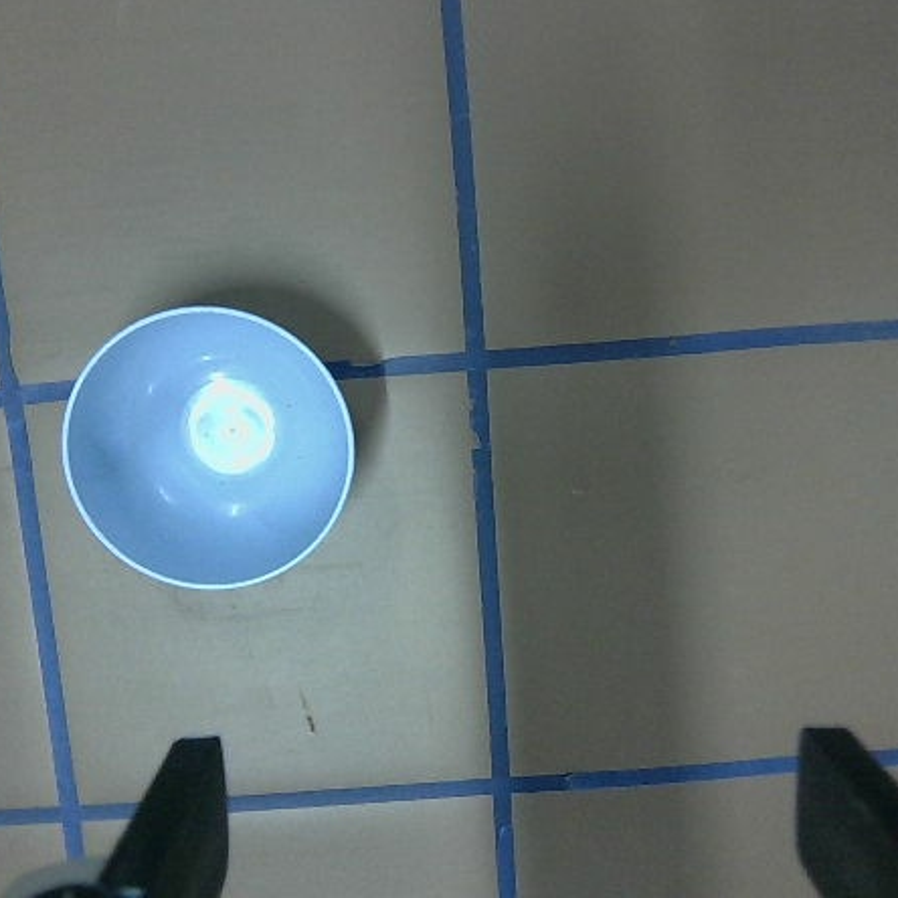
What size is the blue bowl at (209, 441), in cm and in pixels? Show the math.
Physical span ≈ 13.8 cm
Edges: (63, 447), (352, 447)
Apparent span = 352 - 63 = 289 px
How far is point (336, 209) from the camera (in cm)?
48.6
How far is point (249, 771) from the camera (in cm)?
52.7
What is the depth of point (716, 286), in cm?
48.8
